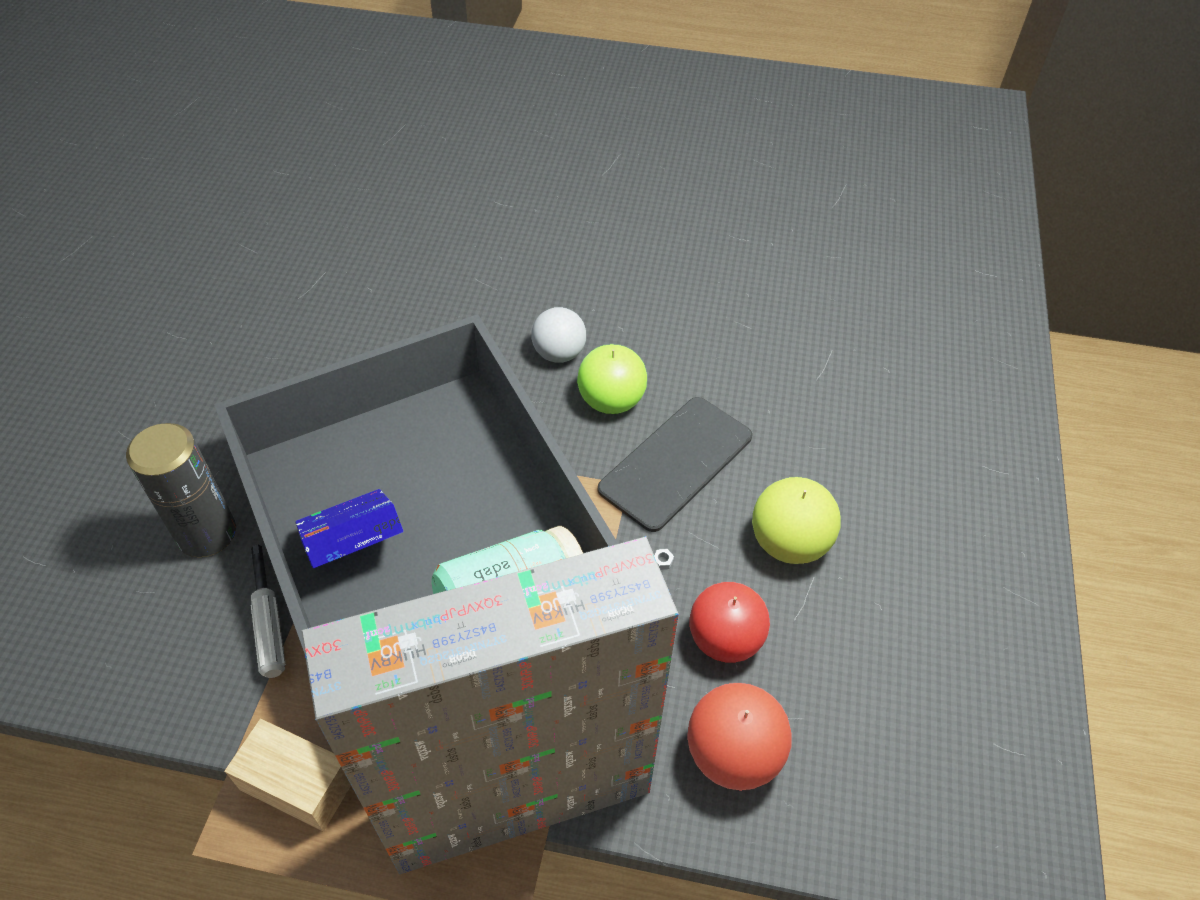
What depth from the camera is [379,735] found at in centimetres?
54.3

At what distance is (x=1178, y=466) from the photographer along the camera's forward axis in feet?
5.701

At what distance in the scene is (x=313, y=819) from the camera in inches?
28.97

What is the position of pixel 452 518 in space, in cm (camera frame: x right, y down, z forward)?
(-13.6, 6.3, 92.6)

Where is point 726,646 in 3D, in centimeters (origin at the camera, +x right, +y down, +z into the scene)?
(10.2, 15.8, 80.6)

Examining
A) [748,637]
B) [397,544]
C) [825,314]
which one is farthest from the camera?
[825,314]

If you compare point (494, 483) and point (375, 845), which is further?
point (494, 483)

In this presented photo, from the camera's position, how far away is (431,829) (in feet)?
2.245

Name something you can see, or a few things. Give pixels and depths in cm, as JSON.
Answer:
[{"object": "box", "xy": [499, 701], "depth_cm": 55.8}]

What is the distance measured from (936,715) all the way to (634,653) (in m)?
0.375

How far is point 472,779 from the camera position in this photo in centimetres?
63.7

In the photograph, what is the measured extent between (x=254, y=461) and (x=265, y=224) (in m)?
0.354

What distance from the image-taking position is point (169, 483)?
0.808m

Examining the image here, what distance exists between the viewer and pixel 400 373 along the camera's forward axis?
3.226ft

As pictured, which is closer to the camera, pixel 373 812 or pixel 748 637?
pixel 373 812

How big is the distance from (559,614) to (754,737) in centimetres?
26.3

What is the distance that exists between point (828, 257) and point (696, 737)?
0.626 m

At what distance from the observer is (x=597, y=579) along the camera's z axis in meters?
0.556
